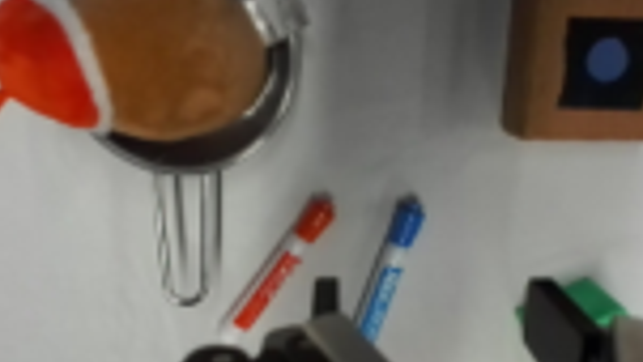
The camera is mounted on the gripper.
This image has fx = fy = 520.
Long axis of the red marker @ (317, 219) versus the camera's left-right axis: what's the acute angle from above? 54 deg
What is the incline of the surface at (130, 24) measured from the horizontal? 18 deg
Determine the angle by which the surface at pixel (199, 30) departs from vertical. 54 deg
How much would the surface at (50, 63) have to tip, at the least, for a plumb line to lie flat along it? 86 deg
